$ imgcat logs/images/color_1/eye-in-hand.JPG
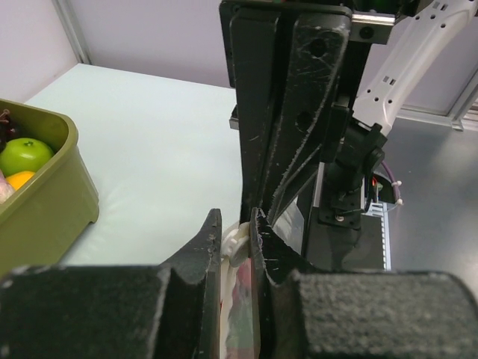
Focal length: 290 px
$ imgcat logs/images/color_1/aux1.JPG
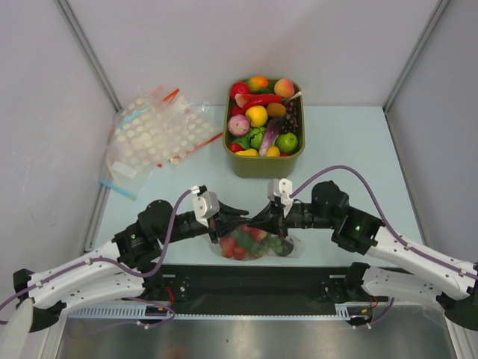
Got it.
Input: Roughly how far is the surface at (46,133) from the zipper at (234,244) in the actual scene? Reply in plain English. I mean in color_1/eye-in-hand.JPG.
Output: It's about 0.448 m.
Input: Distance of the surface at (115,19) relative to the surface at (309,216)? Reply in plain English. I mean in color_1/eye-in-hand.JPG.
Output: Around 0.719 m.
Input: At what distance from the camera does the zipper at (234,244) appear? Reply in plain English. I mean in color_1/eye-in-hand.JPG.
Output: About 0.143 m.
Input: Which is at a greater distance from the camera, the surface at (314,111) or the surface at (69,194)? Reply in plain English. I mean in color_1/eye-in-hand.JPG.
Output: the surface at (69,194)
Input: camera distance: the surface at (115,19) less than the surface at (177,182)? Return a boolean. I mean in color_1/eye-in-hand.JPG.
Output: false
